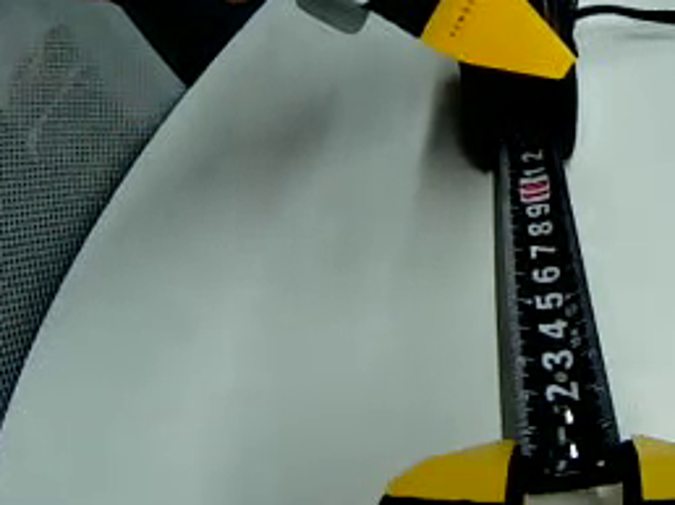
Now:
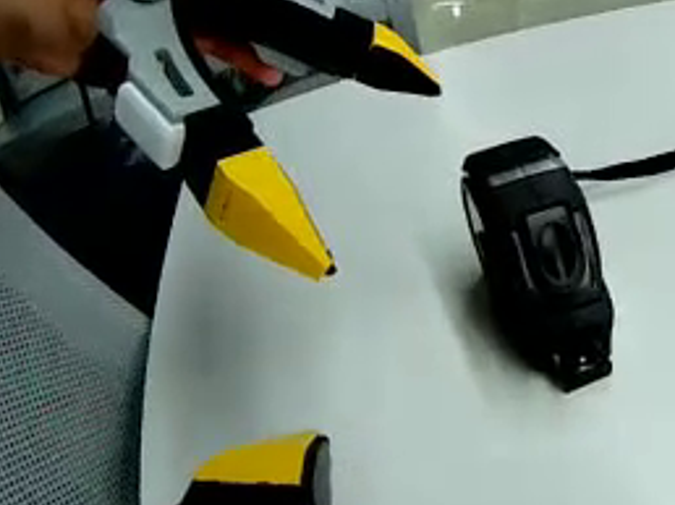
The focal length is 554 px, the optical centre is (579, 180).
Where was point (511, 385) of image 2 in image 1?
[449, 177]
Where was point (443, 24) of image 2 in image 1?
out of view
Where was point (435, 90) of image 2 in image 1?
moved
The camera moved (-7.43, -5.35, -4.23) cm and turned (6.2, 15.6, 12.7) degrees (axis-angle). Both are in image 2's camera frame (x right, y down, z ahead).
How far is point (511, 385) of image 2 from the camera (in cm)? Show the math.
In image 1: (449, 177)
Lens distortion: too large to triangulate
Depth by eye ≈ 23.7 cm
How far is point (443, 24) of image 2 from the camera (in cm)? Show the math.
In image 1: out of view, so can't triangulate
Depth by eye ≈ 293.5 cm
